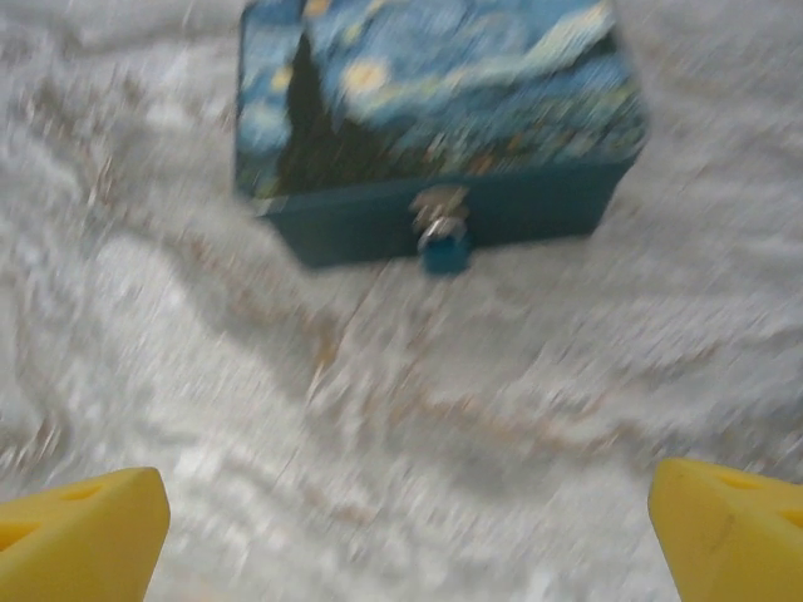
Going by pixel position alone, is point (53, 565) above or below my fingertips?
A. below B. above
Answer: A.
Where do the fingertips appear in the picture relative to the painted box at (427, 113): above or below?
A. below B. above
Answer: A.
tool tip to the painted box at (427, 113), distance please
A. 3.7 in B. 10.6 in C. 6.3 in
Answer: C.
